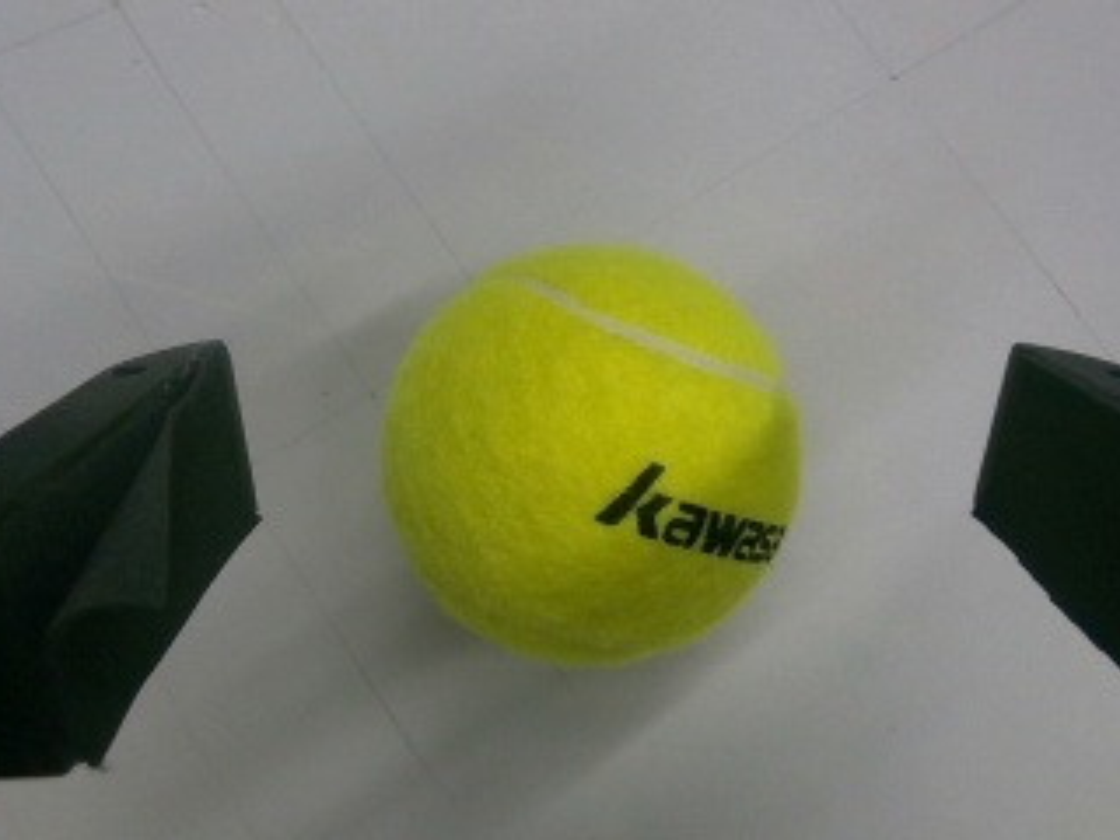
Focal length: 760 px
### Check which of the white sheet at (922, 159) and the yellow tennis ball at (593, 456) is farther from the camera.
The farther one is the white sheet.

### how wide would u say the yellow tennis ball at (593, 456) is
58 millimetres wide.

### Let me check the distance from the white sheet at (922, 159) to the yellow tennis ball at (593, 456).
144 millimetres or so.

